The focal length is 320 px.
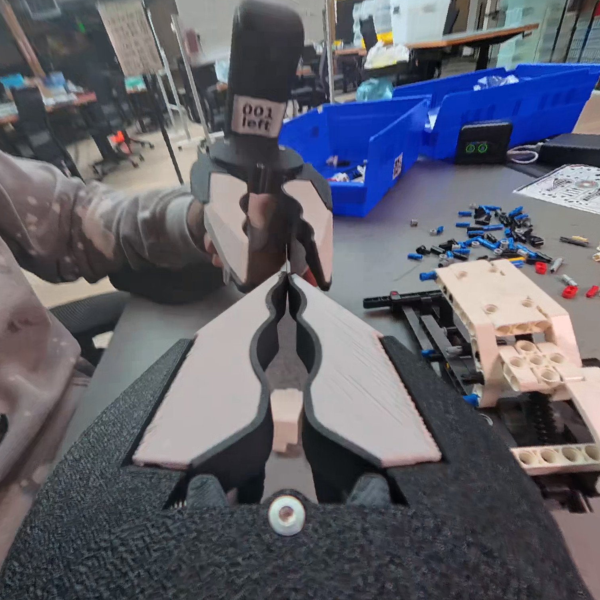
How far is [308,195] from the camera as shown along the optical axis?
0.749ft

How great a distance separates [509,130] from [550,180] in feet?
0.420

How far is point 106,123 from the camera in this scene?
384.2 centimetres

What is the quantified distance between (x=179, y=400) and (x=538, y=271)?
1.147 ft

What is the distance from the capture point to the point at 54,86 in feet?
13.474

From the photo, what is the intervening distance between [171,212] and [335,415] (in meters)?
0.308

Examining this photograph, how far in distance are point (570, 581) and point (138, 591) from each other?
0.063 metres

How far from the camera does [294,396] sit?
0.723ft

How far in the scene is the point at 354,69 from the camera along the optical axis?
4448 millimetres

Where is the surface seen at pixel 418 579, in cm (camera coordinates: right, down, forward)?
(1.6, 3.9, 4.5)

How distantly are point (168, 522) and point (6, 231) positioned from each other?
0.406 metres

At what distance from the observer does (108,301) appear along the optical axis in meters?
0.477

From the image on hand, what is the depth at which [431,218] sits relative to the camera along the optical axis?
0.433 meters

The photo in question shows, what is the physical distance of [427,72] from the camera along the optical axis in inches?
125.49

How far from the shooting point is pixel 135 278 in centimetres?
38.1

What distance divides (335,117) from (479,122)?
26.5cm

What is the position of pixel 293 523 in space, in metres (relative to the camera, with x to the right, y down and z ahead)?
(-0.001, 0.036, 0.051)

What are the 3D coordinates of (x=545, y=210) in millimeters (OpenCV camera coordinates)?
(298, -108, 407)
